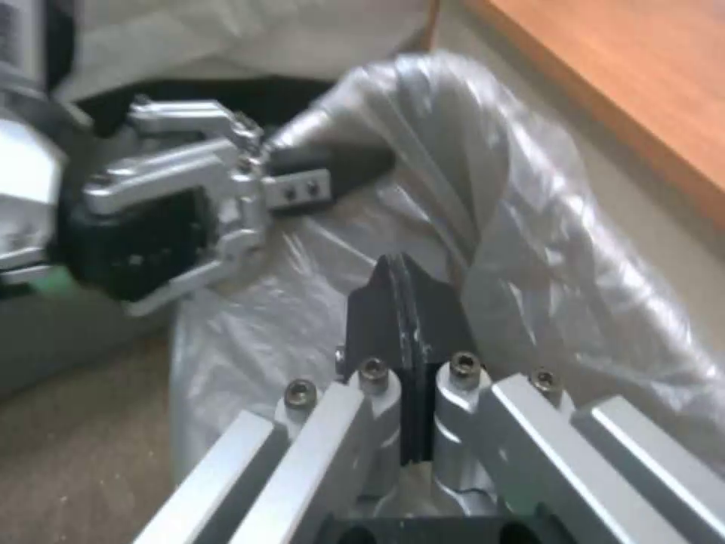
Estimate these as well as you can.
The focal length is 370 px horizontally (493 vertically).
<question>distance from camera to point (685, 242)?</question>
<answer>0.230 m.</answer>
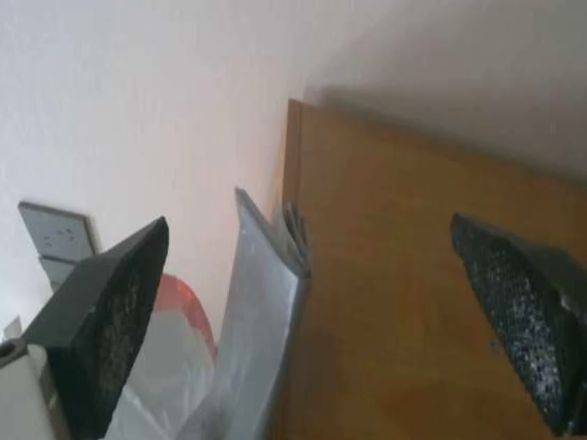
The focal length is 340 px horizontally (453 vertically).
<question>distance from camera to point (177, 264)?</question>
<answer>0.498 m.</answer>
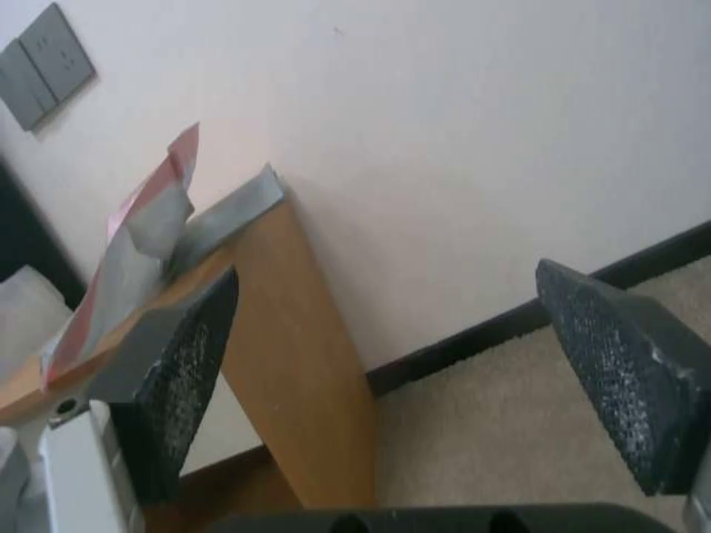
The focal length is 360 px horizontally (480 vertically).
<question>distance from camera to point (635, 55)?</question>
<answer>0.552 m.</answer>
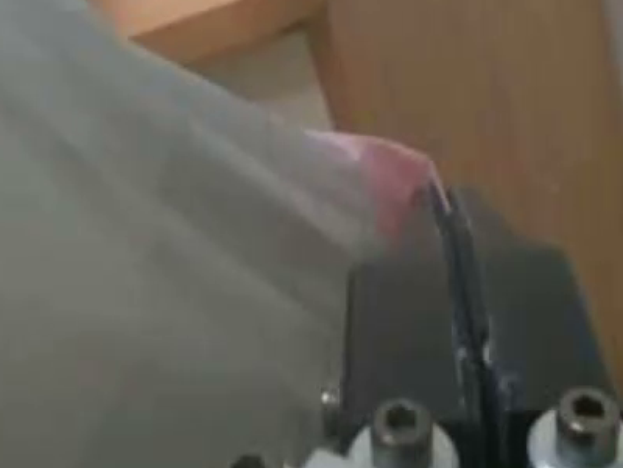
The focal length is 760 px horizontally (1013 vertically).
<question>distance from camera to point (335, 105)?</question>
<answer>0.274 m.</answer>
